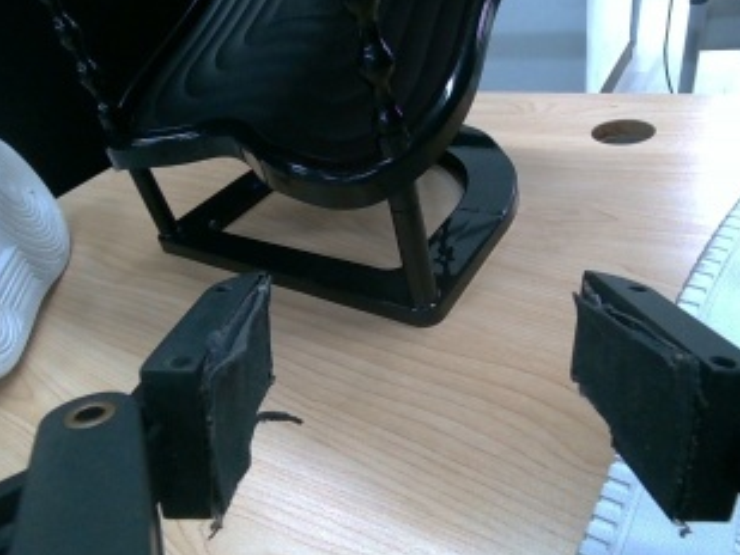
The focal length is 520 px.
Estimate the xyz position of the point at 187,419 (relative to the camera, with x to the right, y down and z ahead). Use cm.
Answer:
(-2.4, 1.9, 7.0)

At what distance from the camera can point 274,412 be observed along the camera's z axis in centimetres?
27.6

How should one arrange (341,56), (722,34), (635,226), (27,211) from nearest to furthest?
(341,56) → (635,226) → (27,211) → (722,34)

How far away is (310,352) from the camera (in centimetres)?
30.8

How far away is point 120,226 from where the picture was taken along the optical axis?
1.647 feet

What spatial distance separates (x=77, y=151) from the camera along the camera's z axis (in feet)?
2.144

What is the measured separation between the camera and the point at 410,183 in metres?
0.248

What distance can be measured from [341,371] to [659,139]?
318 millimetres

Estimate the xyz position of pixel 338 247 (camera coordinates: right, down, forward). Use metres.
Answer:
(-0.023, -0.022, 0.390)

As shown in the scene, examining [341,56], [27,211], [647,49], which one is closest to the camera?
[341,56]

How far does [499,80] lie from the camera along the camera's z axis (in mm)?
1801

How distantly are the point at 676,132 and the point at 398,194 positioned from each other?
0.289 meters

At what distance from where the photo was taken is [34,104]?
0.604m

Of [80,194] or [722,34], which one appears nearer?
[80,194]

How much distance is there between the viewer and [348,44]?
0.307 m

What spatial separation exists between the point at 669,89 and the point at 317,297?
1.991 m

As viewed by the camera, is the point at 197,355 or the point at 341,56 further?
the point at 341,56

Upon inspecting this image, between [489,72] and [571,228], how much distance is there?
163.1 centimetres

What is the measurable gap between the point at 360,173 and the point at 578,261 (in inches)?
6.21

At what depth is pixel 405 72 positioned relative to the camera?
269 millimetres

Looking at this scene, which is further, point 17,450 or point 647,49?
point 647,49

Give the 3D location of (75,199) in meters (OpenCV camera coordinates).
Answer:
(-0.326, -0.086, 0.577)

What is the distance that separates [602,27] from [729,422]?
199.4 centimetres
